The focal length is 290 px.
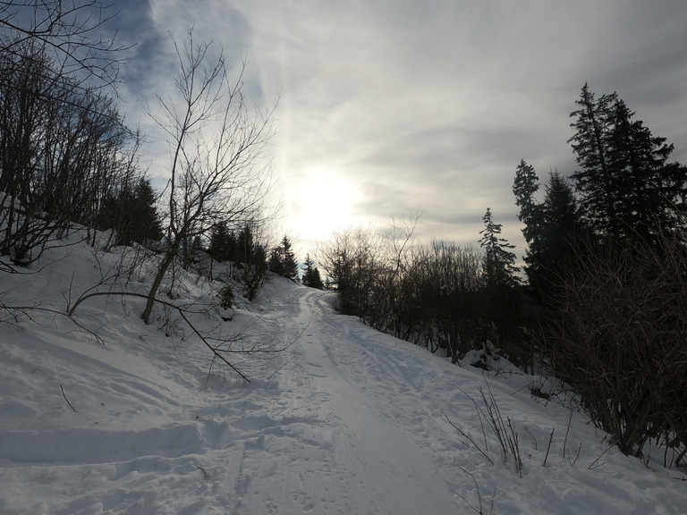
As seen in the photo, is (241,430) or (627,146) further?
(627,146)

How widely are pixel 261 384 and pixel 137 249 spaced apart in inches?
275

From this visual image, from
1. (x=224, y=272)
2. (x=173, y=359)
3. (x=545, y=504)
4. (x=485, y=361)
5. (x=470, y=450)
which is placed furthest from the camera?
(x=224, y=272)

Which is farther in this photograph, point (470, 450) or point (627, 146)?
point (627, 146)

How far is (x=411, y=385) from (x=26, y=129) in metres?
9.51

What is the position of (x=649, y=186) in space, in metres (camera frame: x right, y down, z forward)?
(17.53, -4.07, 16.53)

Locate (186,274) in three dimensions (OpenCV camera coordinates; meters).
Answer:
(-7.38, 0.78, 13.59)

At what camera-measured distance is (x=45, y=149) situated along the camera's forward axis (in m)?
6.24

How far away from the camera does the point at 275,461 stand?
3.34 m

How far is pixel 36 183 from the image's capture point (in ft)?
20.3

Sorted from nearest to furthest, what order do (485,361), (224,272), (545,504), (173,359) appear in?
(545,504)
(173,359)
(485,361)
(224,272)

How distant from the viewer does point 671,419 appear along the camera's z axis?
10.7 ft

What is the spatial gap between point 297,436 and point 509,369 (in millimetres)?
16642

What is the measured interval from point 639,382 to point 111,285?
10.5 meters

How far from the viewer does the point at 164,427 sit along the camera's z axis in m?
3.58

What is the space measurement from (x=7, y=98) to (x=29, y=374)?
5.27 m

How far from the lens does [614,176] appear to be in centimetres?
1759

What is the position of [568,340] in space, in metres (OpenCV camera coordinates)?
(3.88, 1.43, 4.98)

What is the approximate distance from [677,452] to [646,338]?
5.77ft

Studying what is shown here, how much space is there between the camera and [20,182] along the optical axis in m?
5.70

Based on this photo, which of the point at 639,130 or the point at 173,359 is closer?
the point at 173,359

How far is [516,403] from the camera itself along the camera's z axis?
5.35 metres

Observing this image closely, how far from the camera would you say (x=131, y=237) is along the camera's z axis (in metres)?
11.4
